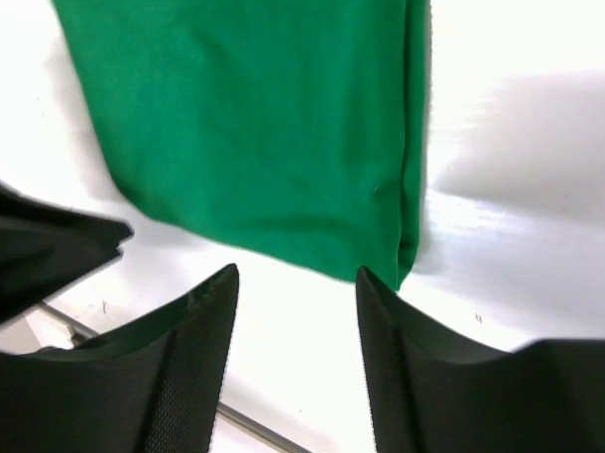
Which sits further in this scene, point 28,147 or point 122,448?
point 28,147

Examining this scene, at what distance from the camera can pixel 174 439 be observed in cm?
8.4

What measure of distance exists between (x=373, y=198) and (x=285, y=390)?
20.8 cm

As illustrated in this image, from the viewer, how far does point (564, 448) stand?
33mm

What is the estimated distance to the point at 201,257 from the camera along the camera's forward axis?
0.29m

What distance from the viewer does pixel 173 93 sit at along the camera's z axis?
0.678 feet

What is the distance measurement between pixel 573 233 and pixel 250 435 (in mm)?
339

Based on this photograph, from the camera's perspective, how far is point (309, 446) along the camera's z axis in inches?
13.18

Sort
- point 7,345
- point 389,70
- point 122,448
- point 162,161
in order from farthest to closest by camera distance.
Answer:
point 7,345, point 162,161, point 389,70, point 122,448

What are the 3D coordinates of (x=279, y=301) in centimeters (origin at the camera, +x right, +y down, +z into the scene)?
(-1.6, 5.1, 26.4)

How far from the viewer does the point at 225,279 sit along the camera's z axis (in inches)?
5.19

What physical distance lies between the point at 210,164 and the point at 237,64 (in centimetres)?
5.6

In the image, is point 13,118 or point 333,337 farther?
point 13,118

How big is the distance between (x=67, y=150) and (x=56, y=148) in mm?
22

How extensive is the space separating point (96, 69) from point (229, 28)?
4.38 inches

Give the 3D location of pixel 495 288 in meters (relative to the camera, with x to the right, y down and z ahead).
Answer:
(0.086, 0.028, 0.170)

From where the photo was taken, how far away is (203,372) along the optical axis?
10.6cm

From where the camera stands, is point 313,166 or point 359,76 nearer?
point 359,76

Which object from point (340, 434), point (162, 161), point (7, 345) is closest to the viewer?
point (162, 161)

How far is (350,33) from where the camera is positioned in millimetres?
145

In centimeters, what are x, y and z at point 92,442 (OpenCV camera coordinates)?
(-3.2, 3.3, 5.9)

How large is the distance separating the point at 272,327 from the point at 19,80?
0.30 meters

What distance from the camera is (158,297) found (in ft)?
1.21
